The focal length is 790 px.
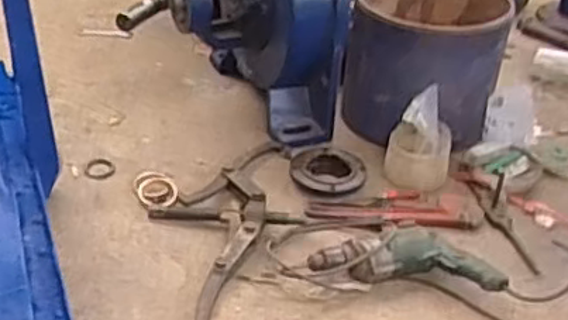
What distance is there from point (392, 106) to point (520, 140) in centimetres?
25.0

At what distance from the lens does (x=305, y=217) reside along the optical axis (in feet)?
4.732

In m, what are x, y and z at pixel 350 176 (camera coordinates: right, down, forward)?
(0.122, 0.032, 1.536)

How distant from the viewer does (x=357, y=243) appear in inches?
51.59

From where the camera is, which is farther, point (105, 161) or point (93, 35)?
point (93, 35)

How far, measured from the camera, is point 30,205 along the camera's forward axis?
110.0 centimetres

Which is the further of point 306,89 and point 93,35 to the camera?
point 93,35

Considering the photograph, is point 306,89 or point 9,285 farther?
point 306,89

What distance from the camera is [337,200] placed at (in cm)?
149.6

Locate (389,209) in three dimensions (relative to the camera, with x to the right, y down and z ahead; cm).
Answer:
(18.6, 8.9, 147.2)

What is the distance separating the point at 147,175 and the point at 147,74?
424mm

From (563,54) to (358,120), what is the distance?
611 mm

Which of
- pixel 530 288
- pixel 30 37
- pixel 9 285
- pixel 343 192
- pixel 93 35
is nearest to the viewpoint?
pixel 9 285

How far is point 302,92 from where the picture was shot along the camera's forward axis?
1666mm

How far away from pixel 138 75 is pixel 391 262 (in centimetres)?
84.0

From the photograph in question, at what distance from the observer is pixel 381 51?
1.620 m

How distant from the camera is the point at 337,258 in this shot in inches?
51.31

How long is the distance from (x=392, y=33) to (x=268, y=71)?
0.255 m

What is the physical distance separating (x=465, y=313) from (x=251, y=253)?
0.354m

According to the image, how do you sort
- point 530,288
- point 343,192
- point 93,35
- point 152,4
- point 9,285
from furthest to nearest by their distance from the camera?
point 93,35 > point 152,4 > point 343,192 > point 530,288 > point 9,285

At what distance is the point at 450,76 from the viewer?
5.141 ft

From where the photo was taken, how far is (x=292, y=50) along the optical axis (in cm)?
156.3

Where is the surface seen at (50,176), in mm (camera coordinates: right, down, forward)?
(-361, 26, 1191)
